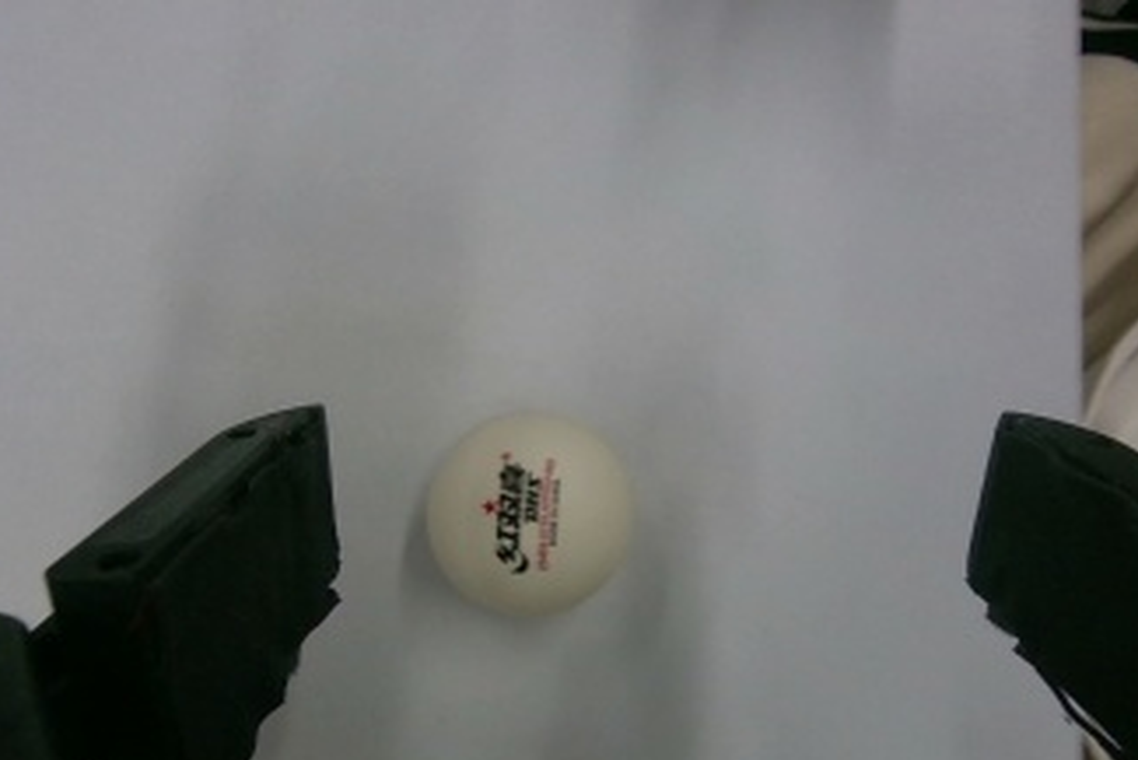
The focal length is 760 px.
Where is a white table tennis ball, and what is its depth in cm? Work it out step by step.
Pixel: (530, 492)
Opposite edges: (428, 514), (632, 514)
Span in pixels = 632 - 428 = 204 px
Actual span ≈ 3.8 cm
Distance = focal length · actual span / span in pixels = 760 · 3.8 / 204 = 14.2 cm
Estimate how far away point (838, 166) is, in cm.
18.8
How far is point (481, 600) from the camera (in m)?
0.139
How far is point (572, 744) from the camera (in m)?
0.163
